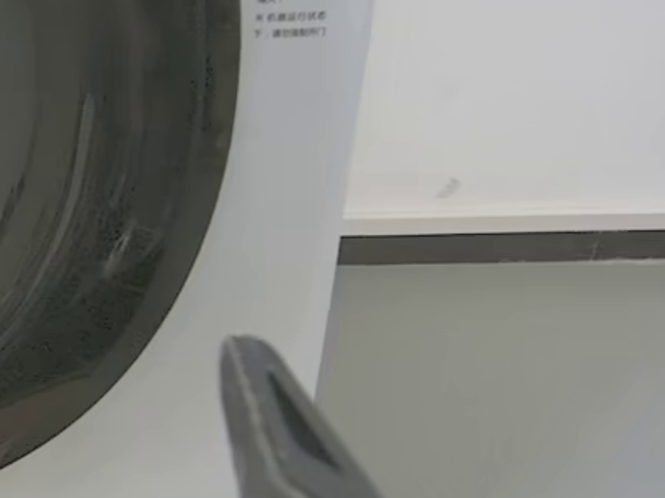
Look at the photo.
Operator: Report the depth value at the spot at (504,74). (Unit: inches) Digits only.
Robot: 40.1
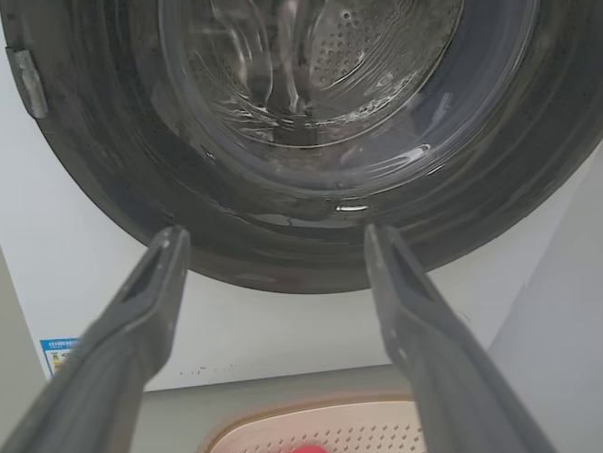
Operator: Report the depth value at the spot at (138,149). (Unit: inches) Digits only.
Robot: 14.0
